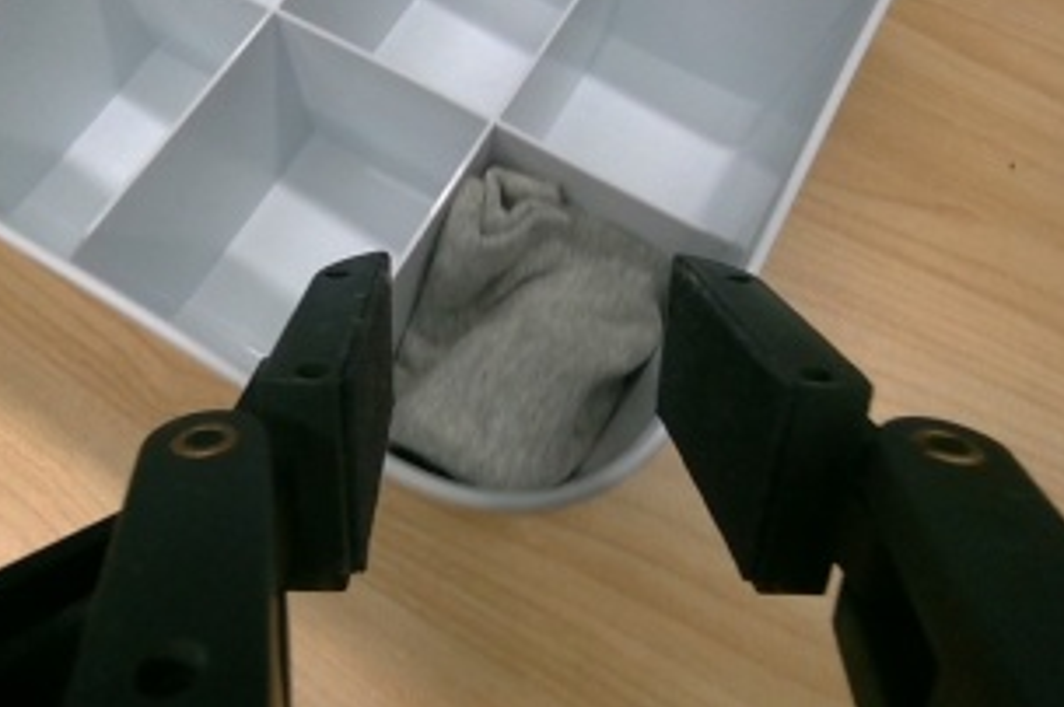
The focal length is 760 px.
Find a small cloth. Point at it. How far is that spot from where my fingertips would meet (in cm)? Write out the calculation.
Where the fingertips would meet: pixel (527, 334), depth ~ 11.2 cm
Small cloth: pixel (533, 330), depth ~ 17.5 cm
Ahead = object depth - fingertip depth = 17.5 - 11.2 = 6.3 cm
Right of the fingertips ~ 0.6 cm
Down from the fingertips ~ 0.3 cm
Total distance = sqrt(ahead**2 + right**2 + down**2) = sqrt(6.3**2 + 0.6**2 + 0.3**2) = 6.3 cm
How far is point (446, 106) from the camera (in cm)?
17.9
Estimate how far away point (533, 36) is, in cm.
24.7
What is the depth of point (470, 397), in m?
0.17
